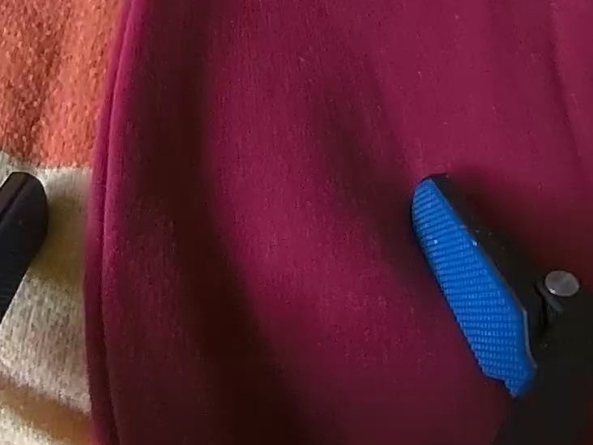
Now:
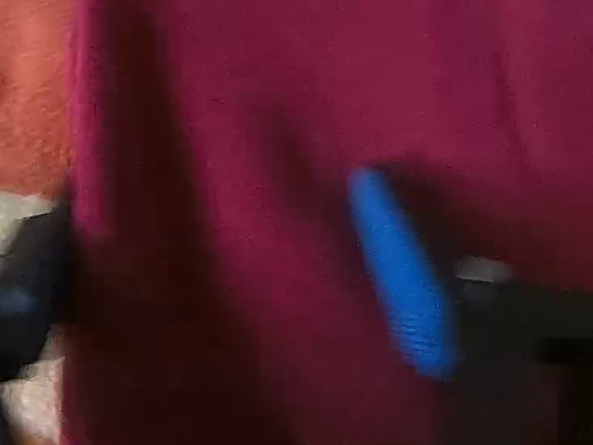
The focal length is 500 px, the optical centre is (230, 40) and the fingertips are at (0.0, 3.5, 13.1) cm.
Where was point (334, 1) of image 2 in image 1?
out of view
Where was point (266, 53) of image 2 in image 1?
[320, 34]
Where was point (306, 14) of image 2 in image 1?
out of view
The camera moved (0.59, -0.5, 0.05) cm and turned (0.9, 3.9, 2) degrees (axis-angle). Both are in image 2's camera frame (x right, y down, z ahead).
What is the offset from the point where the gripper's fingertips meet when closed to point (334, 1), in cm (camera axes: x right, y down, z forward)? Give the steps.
Same point in image 1: out of view, so can't triangulate
Depth ≈ 15.2 cm
Right of the camera = (x − centre x) × depth ÷ focal length = (334 − 230) × 15.2 ÷ 500 = 3.2 cm
Down from the camera = (y − centre y) × depth ÷ focal length = (1 − 40) × 15.2 ÷ 500 = -1.2 cm
Offset = (right, down, depth) − fingertips = (3.2, -1.2, 15.2) − (0.0, 3.5, 13.1) = (3.2, -4.7, 2.1) cm
Is that point where the fingertips would close? no
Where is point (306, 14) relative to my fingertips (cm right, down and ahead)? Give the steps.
Same point in image 1: out of view, so can't triangulate
Depth ≈ 14.8 cm
Right of the camera = (x − centre x) × depth ÷ focal length = (306 − 230) × 14.8 ÷ 500 = 2.2 cm
Down from the camera = (y − centre y) × depth ÷ focal length = (14 − 40) × 14.8 ÷ 500 = -0.8 cm
Offset = (right, down, depth) − fingertips = (2.2, -0.8, 14.8) − (0.0, 3.5, 13.1) = (2.2, -4.3, 1.7) cm
Is that point where the fingertips would close? no
